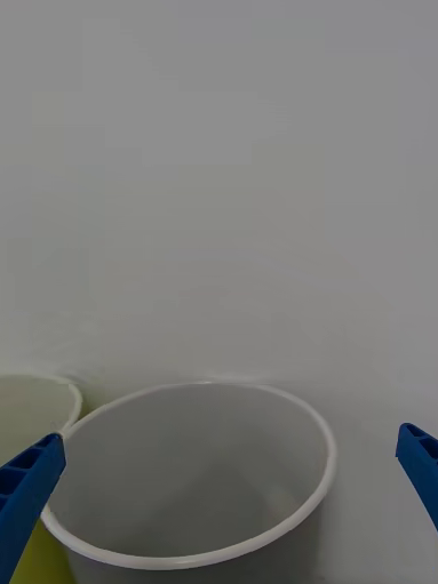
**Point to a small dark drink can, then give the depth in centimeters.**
Small dark drink can not found

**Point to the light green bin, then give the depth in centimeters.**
(16,402), 45.7 cm

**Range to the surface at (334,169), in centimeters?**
33.2 cm

